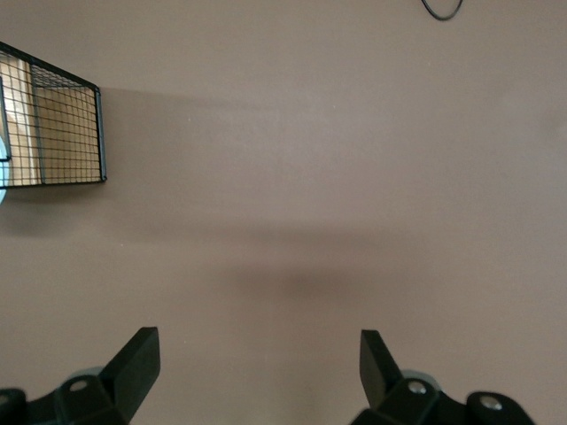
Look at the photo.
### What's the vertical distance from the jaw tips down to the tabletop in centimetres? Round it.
Approx. 42 cm

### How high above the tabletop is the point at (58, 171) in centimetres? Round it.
Approx. 8 cm

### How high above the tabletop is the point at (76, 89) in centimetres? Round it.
Approx. 2 cm

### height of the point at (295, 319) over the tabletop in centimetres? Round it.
Approx. 0 cm

